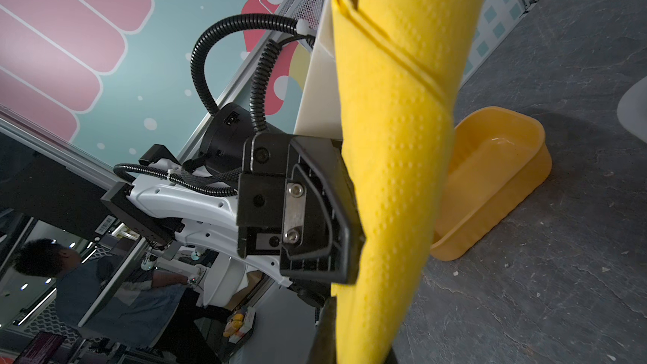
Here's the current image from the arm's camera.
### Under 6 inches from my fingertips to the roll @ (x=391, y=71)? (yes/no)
Yes.

